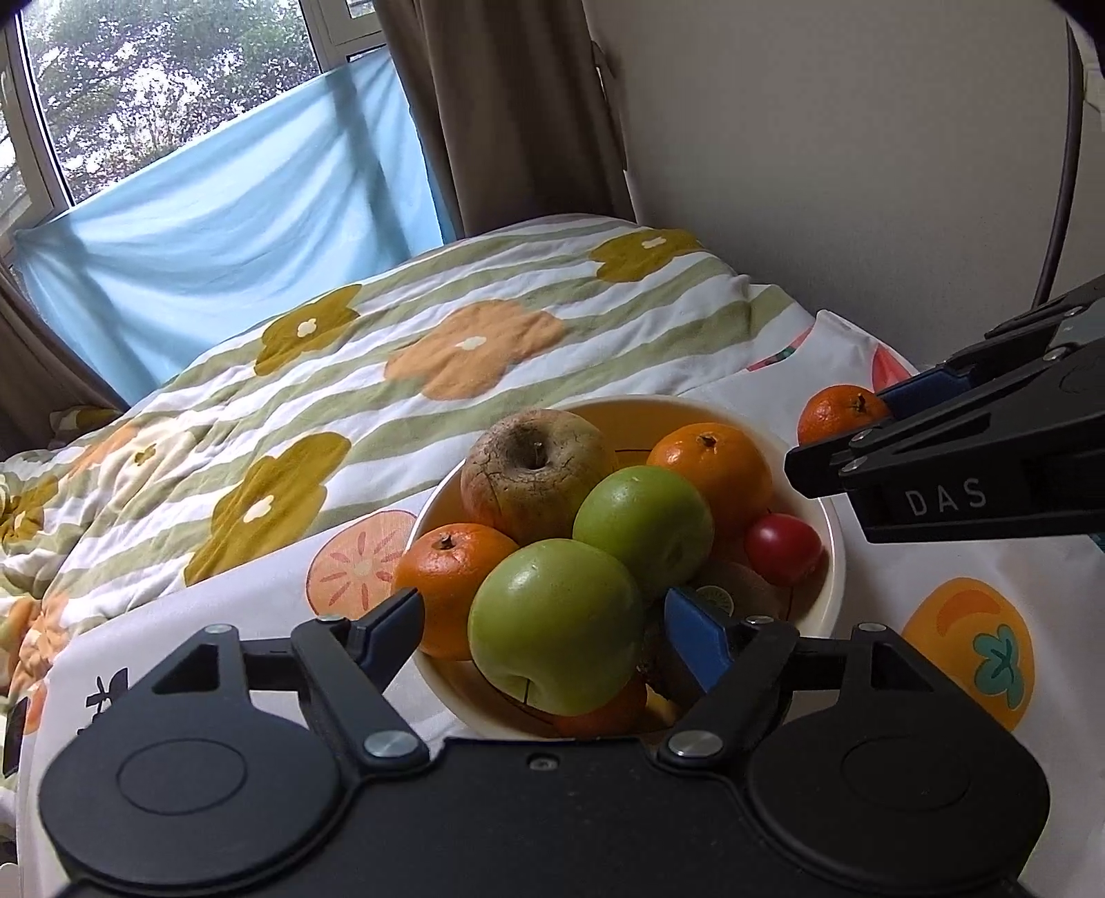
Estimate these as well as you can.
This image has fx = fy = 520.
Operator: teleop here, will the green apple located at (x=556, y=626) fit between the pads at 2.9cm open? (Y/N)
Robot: N.
